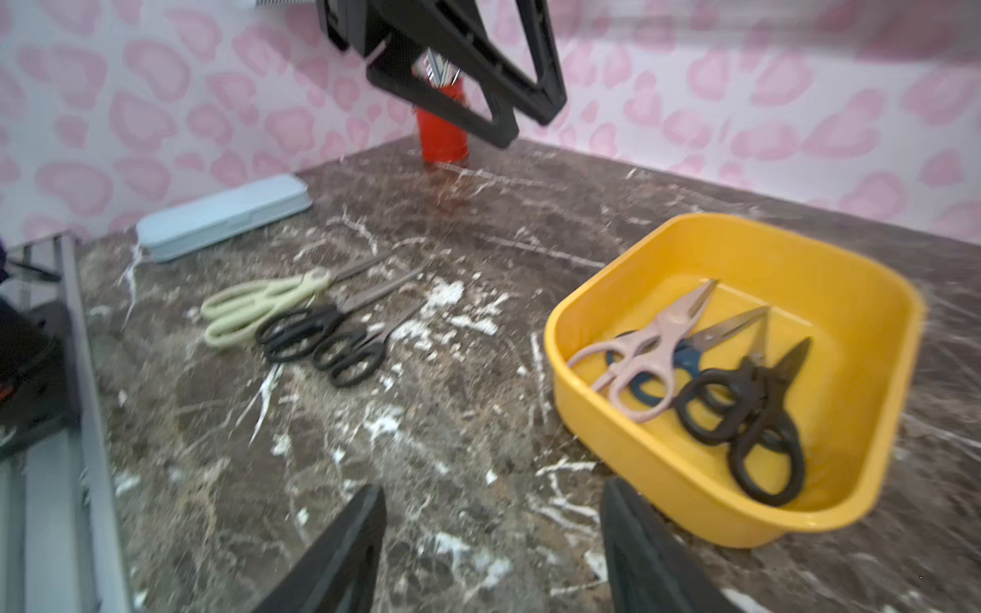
<question>How far in front of the tool tip does the cream-handled scissors at (247, 303) sit along the tool axis, ignoring sideways offset in m? Just the number.</question>
<answer>0.246</answer>
<question>The distance from the gripper fingertips to the black-handled scissors at (287, 337) is what in m? Just the number.</question>
<answer>0.279</answer>
<question>left or right to line up w/ the cream-handled scissors at (247, 303)?</question>
<answer>left</answer>
<question>tcp to the dark blue scissors at (706, 339) along the approach axis, how far
(Unit: m) Just the number.</question>
<answer>0.180</answer>
<question>Please report the left/right offset of the dark blue scissors at (706, 339) from the gripper. (Unit: m) Just the number. Use signs: + is right.</question>
<answer>+0.178</answer>
